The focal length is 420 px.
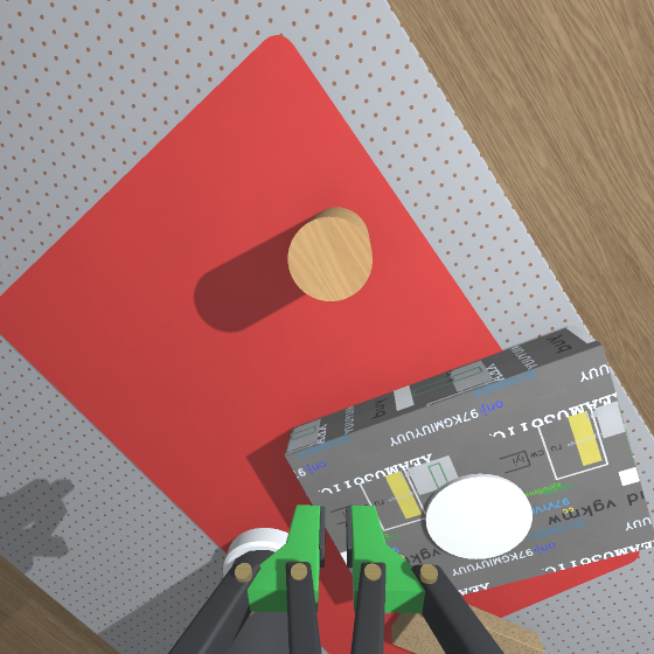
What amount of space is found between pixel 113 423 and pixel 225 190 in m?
0.247

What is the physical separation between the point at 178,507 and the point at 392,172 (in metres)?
0.384

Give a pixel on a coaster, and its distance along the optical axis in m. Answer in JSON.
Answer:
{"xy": [478, 516], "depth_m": 0.351}

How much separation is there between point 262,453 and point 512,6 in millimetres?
1140

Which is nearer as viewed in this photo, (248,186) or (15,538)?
(248,186)

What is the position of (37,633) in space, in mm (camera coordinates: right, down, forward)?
(-1256, 1332, 1826)

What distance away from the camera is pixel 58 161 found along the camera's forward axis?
1.076 ft

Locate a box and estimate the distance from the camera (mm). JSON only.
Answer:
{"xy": [492, 428], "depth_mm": 327}

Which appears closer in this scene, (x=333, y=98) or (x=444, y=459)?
(x=333, y=98)

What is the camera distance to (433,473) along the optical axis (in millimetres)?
344

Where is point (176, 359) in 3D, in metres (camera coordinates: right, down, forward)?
(-0.134, 0.029, 0.375)

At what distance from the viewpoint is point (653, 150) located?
1.045 metres

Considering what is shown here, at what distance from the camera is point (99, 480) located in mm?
431

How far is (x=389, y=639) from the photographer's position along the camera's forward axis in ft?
1.556

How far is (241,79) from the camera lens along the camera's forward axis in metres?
0.298

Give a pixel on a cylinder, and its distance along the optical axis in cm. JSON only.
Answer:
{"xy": [331, 255], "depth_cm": 24.9}

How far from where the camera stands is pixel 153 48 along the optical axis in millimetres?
298

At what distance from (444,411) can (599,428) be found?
0.118 metres

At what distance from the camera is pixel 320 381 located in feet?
1.222

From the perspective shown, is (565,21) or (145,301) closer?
(145,301)
